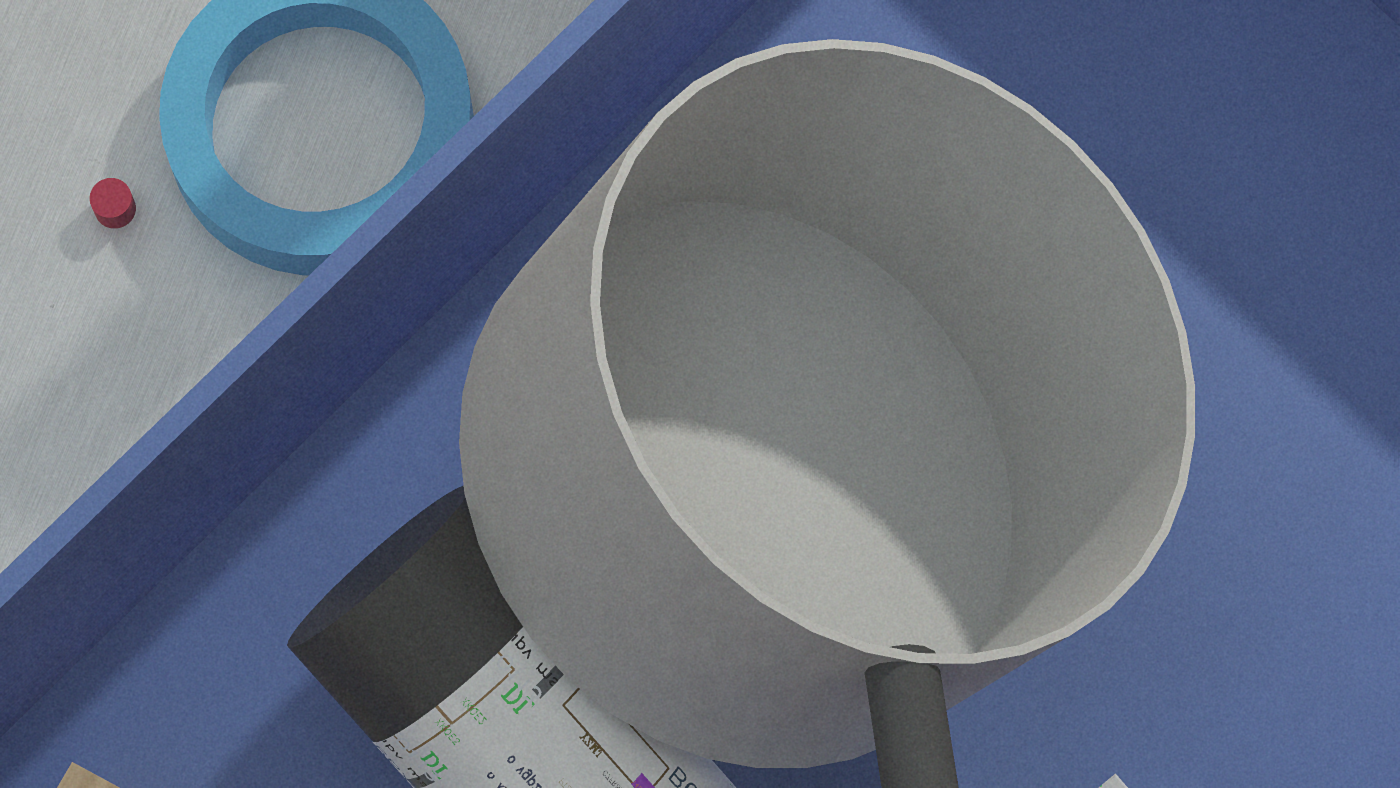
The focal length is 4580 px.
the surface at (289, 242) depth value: 156 centimeters.
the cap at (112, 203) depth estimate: 158 centimeters.
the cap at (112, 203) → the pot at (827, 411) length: 27 centimeters.
